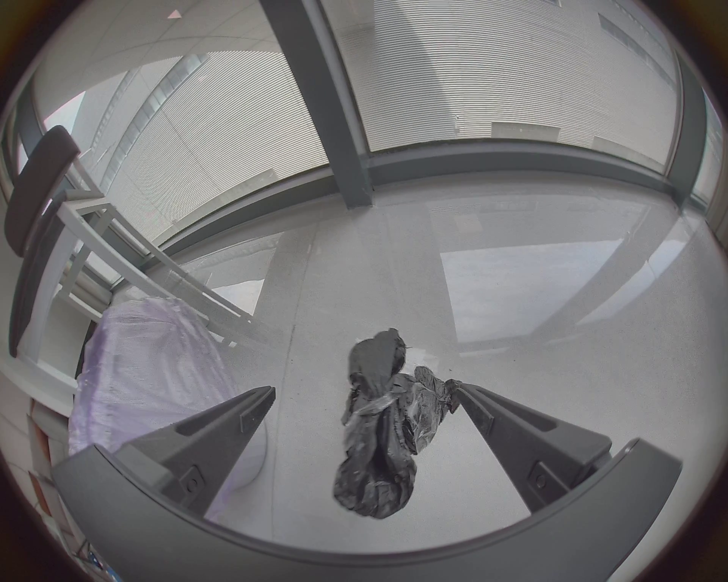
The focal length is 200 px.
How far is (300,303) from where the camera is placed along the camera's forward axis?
336 millimetres

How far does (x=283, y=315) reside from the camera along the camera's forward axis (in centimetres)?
33.4

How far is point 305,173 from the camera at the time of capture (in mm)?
492

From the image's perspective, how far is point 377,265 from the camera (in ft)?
1.085

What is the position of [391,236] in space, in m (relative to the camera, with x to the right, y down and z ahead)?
(0.052, -0.104, 0.355)

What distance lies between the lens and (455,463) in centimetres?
16.5

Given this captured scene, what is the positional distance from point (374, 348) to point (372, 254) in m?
0.251

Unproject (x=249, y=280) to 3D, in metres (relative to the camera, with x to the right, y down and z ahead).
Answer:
(-0.261, -0.026, 0.411)

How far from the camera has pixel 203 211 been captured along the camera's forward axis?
24.15 inches

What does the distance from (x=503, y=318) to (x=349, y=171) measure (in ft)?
1.252

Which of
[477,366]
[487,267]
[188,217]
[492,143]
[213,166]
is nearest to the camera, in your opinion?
[477,366]

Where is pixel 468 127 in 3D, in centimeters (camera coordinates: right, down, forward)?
(26.4, -41.6, 36.9)

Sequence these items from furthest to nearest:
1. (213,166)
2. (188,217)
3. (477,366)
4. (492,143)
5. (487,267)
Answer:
(188,217) > (213,166) > (492,143) > (487,267) > (477,366)

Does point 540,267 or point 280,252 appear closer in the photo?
point 540,267

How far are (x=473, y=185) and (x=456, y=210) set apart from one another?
4.11 inches

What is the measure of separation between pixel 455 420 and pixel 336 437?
0.148m

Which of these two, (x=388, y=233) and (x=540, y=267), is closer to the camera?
(x=540, y=267)

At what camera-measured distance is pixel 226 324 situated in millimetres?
365

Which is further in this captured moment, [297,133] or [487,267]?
[297,133]

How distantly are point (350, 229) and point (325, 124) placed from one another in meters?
0.208

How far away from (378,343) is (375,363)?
1.3 cm

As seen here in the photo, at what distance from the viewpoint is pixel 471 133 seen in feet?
1.245

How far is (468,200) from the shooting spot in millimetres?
350
